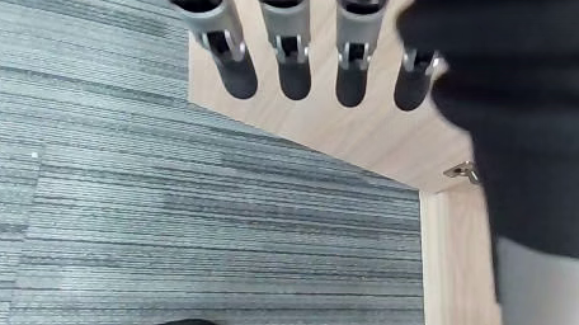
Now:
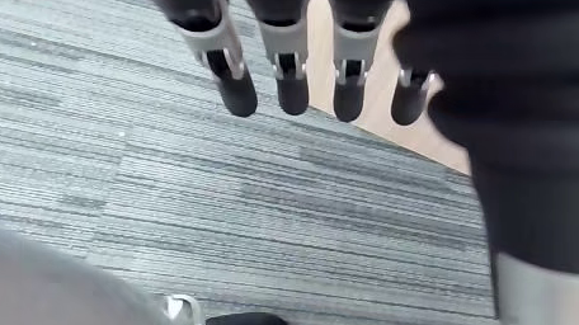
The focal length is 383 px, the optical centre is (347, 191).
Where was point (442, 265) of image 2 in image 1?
[358, 255]
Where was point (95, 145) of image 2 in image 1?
[9, 168]
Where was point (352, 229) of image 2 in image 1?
[275, 229]
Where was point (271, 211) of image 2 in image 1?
[195, 219]
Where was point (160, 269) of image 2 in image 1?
[90, 286]
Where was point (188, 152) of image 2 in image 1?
[106, 168]
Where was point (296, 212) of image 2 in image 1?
[220, 218]
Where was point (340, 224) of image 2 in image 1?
[264, 225]
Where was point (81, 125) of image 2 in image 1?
out of view
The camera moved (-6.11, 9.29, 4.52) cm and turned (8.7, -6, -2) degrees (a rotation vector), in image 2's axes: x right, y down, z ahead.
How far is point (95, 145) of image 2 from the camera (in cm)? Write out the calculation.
Match in image 1: (9, 168)
Lens distortion: small
With the camera's turn undone = (9, 168) rotated by (-8.7, 6, 2) degrees = (74, 216)
Disparity in y = 216 - 145 = 71 px
Pixels from centre = 216 - 191 = 25 px
Depth = (focal length * move down - pixels from centre * move ahead) / disparity = (383 * 9.29 - 25 * 4.52) / 71 = (3558.07 - 113) / 71 = 3445.07 / 71 = 48.5 cm
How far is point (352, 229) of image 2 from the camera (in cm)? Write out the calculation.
Match in image 1: (275, 229)
Lens distortion: small
With the camera's turn undone = (275, 229) rotated by (-8.7, 6, 2) degrees = (312, 286)
Disparity in y = 286 - 229 = 57 px
Pixels from centre = 286 - 191 = 95 px
Depth = (focal length * move down - pixels from centre * move ahead) / disparity = (383 * 9.29 - 95 * 4.52) / 57 = (3558.07 - 429.4) / 57 = 3128.67 / 57 = 54.9 cm
